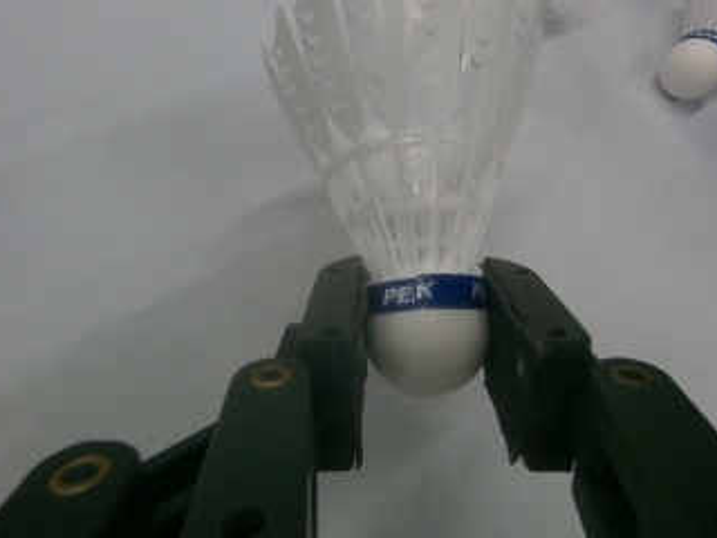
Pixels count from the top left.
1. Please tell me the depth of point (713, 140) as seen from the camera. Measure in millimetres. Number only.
218
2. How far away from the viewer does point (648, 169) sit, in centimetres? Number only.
19.8
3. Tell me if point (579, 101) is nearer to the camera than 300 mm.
Yes
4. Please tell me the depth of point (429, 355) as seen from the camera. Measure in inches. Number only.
3.3
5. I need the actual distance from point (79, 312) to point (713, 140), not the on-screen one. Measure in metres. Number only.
0.263
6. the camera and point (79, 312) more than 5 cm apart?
Yes
